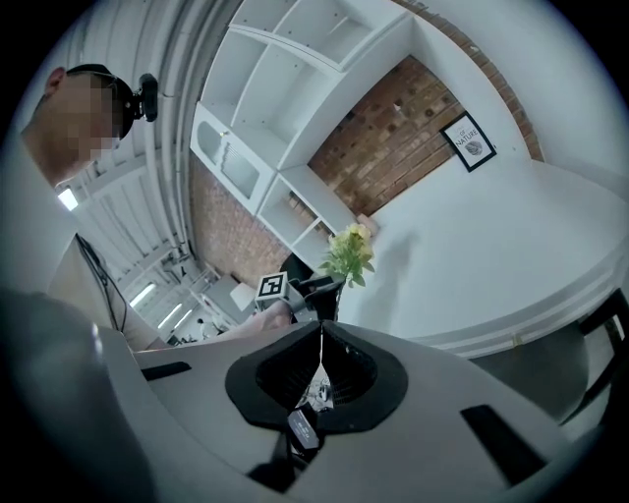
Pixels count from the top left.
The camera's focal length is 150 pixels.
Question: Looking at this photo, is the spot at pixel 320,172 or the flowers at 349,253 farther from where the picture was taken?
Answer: spot at pixel 320,172

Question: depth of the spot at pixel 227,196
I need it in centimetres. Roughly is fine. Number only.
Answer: 118

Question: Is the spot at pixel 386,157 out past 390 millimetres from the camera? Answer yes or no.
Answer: Yes

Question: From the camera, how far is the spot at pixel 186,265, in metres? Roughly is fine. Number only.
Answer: 2.59

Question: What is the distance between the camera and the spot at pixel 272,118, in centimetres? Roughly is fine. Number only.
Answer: 57

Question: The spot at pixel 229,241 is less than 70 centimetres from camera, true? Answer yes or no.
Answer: No

